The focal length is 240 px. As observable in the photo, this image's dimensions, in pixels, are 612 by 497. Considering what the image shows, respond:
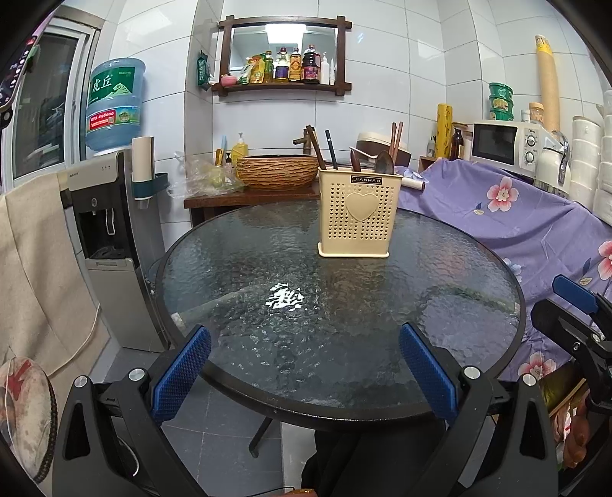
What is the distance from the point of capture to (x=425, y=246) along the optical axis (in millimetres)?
486

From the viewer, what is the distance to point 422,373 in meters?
0.081

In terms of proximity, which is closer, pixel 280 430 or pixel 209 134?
pixel 280 430

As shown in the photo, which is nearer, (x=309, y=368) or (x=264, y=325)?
(x=309, y=368)

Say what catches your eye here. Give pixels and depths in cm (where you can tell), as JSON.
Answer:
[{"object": "round glass table", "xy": [268, 306]}, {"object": "woven basket", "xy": [277, 172], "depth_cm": 89.4}, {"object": "cream perforated utensil holder", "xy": [360, 212], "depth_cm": 38.6}, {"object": "purple floral cloth", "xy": [516, 214]}, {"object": "water dispenser", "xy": [107, 229]}, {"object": "microwave", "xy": [501, 145]}]

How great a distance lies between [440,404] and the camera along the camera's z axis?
6.2 cm

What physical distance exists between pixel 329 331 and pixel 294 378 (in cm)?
7.7

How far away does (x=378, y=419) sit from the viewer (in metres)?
0.155

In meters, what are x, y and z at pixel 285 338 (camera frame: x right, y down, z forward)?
(-0.023, 0.090, 0.250)

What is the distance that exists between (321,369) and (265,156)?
1.130m

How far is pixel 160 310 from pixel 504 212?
3.486ft

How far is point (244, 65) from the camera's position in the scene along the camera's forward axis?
3.095 feet

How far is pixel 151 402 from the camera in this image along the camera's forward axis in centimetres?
5.4

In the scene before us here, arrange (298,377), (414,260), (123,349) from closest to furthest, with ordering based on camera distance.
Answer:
(298,377)
(414,260)
(123,349)

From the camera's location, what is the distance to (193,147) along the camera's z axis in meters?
0.917

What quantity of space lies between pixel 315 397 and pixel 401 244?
1.335 ft

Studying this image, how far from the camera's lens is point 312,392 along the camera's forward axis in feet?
0.616

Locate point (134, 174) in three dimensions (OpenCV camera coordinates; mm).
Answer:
(-620, -299, 647)
